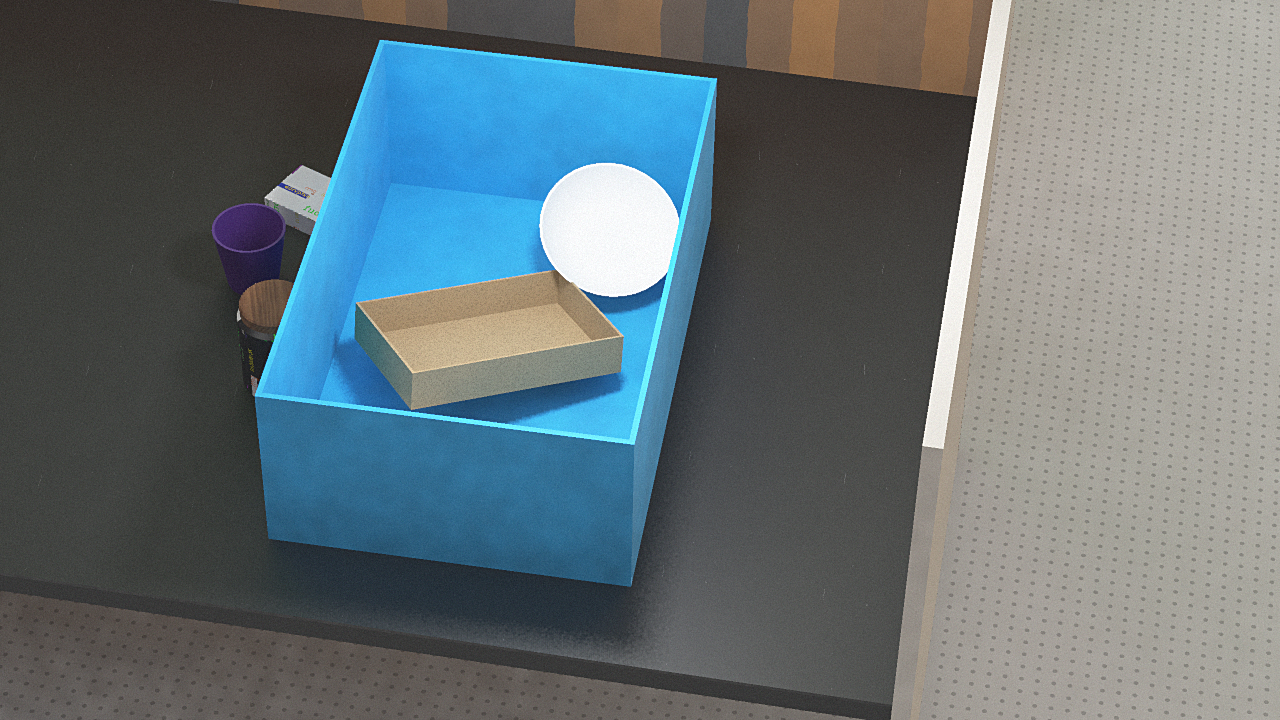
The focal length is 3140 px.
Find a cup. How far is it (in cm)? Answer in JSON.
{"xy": [249, 244], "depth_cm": 372.0}
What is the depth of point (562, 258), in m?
3.675
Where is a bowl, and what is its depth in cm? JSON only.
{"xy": [609, 229], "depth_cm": 370.8}
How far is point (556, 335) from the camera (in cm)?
362.0
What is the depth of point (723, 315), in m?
3.687
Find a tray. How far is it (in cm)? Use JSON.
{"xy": [487, 338], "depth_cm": 360.2}
